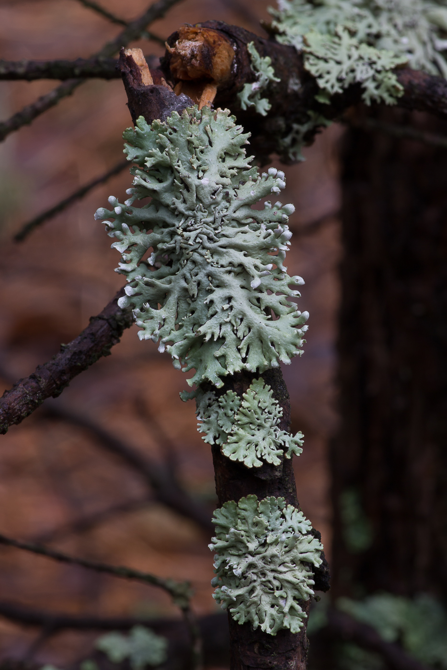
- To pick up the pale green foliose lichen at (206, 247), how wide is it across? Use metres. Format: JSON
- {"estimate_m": 0.042}
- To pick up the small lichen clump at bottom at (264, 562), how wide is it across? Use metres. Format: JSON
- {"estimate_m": 0.025}
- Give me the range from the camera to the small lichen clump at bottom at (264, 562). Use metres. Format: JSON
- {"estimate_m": 0.200}
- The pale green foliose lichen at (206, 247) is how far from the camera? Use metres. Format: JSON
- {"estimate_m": 0.204}
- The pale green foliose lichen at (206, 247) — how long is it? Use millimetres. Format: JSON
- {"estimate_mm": 64}
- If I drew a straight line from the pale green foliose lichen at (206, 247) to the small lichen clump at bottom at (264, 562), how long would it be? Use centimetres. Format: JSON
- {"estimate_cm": 7.6}
